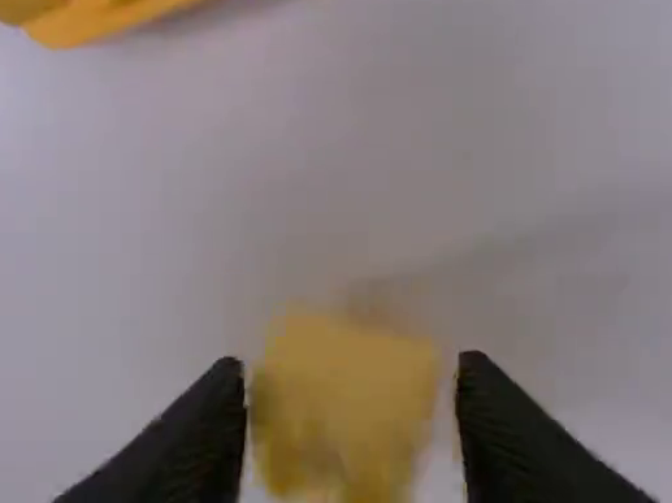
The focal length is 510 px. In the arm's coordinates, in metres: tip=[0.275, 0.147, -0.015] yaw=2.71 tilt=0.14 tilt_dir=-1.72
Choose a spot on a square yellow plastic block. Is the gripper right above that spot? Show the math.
Square yellow plastic block: pixel (343, 391)
Going straight down, the gripper lands at: (353, 383)
Gap right in the image ≈ -0.001 m
Gap up in the image ≈ 0.003 m
Image right, in the arm's axes = (cos(yaw), sin(yaw)) = (cos(2.71), sin(2.71)) = (-0.908, 0.418)
Image up, in the arm's axes = (-sin(yaw), cos(yaw)) = (-0.418, -0.908)
Move = gap right × image right + gap up × image up = -0.001 × (-0.908, 0.418) + 0.003 × (-0.418, -0.908) = (0.000, -0.003) m
New position = tip + move = (0.275, 0.147) + (0.000, -0.003) = (0.275, 0.144) m
Distance to move = √(0.000² + (-0.003)²) = 0.003 m
Lined up (within 0.02 m)? 0.003 < 0.02, so yes
